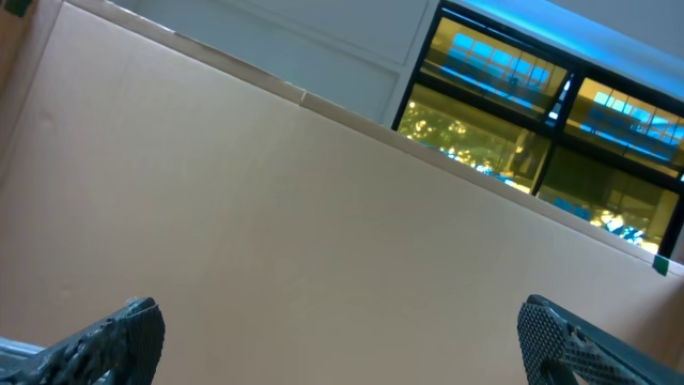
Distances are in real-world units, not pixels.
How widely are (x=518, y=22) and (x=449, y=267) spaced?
6.011 ft

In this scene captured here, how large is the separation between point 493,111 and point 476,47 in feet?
1.328

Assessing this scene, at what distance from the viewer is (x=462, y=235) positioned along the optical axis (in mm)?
739

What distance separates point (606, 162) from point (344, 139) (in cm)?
227.9

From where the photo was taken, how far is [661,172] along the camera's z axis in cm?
224.2

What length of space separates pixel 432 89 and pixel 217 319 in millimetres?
1874

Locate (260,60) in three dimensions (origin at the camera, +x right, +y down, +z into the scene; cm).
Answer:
(-48.6, -77.4, 202.3)

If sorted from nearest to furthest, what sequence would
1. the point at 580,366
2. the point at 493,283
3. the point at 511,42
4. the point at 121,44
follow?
the point at 580,366
the point at 121,44
the point at 493,283
the point at 511,42

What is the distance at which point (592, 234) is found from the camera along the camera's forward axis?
0.776 meters

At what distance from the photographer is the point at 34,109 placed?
24.73 inches

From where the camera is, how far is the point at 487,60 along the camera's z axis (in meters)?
2.123

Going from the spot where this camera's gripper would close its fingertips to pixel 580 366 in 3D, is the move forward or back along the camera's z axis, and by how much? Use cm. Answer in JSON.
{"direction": "back", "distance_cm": 2.5}

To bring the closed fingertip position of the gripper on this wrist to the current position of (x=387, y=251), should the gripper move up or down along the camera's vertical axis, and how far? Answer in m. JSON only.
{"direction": "down", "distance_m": 0.090}

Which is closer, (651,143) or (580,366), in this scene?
(580,366)

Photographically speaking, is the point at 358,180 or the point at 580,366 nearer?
the point at 580,366

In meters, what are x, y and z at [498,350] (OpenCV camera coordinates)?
(0.354, 0.359, 0.784)

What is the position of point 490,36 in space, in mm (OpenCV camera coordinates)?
(897, -952, 2104)

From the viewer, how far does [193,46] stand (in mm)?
638

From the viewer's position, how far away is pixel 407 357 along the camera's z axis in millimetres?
765

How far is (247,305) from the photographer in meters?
0.715

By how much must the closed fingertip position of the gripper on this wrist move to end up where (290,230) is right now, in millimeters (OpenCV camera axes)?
(-106, 42, 607)

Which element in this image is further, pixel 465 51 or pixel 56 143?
pixel 465 51

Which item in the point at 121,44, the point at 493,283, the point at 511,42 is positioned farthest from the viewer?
the point at 511,42

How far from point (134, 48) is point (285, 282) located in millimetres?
529

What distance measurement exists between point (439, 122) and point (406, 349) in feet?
5.524

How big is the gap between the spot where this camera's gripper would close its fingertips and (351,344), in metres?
0.717

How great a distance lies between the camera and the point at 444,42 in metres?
2.095
